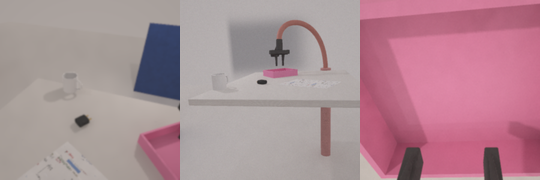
So how far is the spot at (452,42) from the tray at (462,78)? Report lengths in inches. Leave out the unit. -> 1.5
How far back from the lens is the tray at (462,78)? Report lengths in inches. Leave out the unit. -> 7.1
is the spot at (415,110) behind the spot at (378,35) depth-wise -> yes
From where this photo was taken, how far away is the spot at (433,2)? Report lengths in inches. Leave out the unit. -> 3.9
Of the spot at (452,42) and the spot at (521,169), which sits deeper in the scene? -> spot at (521,169)
